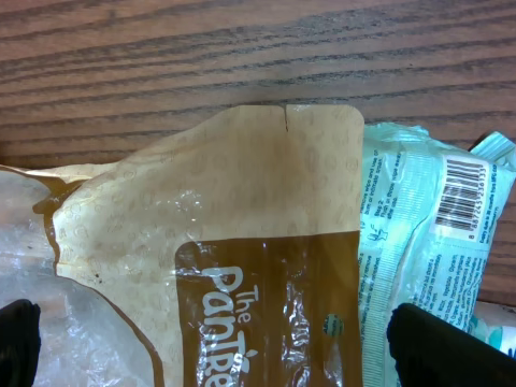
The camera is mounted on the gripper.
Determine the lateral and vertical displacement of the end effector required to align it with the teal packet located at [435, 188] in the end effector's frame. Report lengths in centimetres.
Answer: Right by 7.4 centimetres, up by 2.2 centimetres.
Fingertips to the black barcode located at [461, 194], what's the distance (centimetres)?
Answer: Roughly 9.3 centimetres.
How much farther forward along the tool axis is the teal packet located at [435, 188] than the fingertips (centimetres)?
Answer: Roughly 3.9 centimetres.
